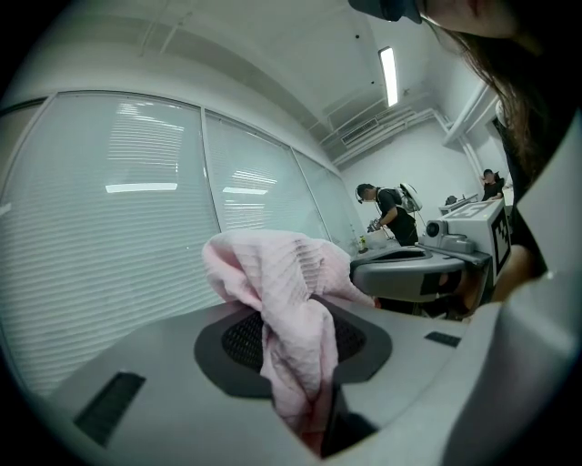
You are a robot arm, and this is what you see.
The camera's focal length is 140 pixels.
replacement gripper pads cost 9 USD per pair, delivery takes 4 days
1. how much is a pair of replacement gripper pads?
9 USD
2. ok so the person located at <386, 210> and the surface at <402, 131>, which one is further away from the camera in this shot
surface at <402, 131>
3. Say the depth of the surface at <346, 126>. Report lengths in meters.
2.40
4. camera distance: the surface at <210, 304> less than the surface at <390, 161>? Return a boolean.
True
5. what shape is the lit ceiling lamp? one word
rectangular
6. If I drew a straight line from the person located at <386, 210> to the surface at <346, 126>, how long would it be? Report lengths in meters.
2.21
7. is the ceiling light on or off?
on
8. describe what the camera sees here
A pink textured cloth is held up by the gripper in a white room with blinds behind glass panels, with people and grey-and-white equipment off to the right.
